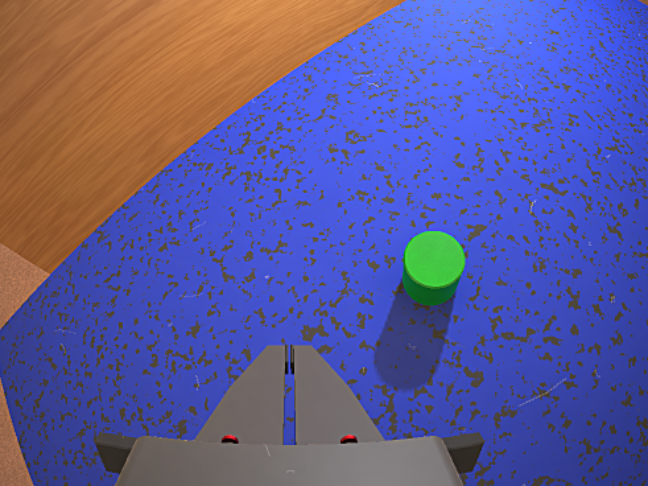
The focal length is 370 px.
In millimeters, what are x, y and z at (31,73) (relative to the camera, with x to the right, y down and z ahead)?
(-391, -236, 359)

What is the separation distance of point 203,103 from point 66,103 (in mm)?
244

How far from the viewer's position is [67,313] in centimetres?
29.4

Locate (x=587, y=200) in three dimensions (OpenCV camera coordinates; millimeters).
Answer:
(217, -35, 254)

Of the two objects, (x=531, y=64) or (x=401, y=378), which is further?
(x=531, y=64)

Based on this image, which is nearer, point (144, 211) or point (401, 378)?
point (401, 378)

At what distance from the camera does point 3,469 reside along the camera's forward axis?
3.500 feet

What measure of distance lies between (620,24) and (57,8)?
777mm

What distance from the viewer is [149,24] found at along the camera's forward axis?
1.456ft

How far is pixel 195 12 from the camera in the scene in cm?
48.1

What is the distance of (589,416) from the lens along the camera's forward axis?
0.18 m

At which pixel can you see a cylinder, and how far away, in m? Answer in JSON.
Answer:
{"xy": [432, 267], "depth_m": 0.220}

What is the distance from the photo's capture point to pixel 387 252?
26.7cm

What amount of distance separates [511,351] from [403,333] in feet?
0.24

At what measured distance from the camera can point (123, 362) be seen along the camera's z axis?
26.1cm

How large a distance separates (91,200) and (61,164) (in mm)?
95

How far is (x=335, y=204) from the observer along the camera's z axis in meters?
0.29
